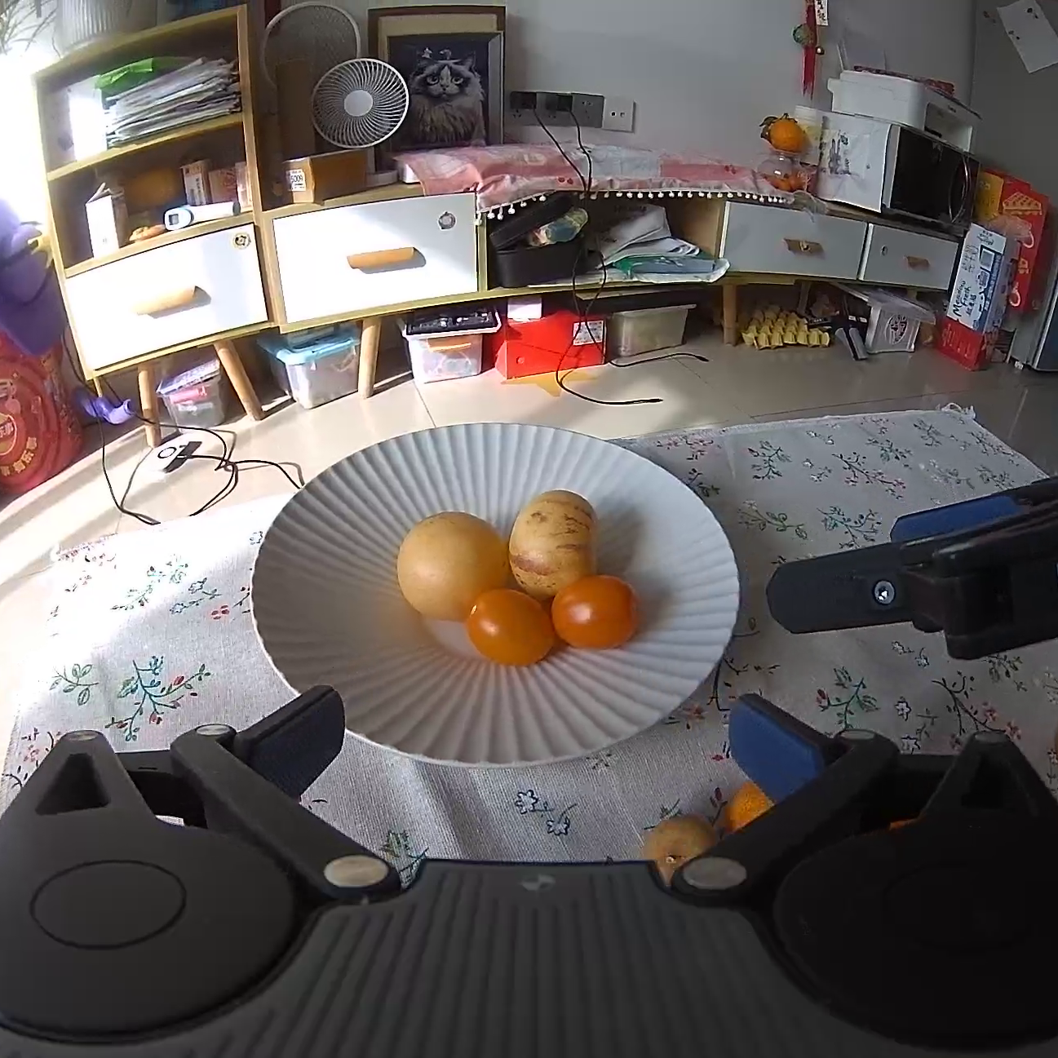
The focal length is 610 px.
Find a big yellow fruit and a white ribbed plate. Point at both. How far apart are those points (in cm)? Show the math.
Big yellow fruit: pixel (453, 555), depth ≈ 25.1 cm
White ribbed plate: pixel (335, 621), depth ≈ 24.1 cm
Gap across the image ≈ 5.6 cm
Depth gap = 25.1 - 24.1 = 1.0 cm
Straight-line distance = √(gap across the image² + depth gap²) = √(5.6² + 1.0²) = 5.7 cm
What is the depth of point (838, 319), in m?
1.38
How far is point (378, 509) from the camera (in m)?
0.29
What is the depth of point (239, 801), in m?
0.07
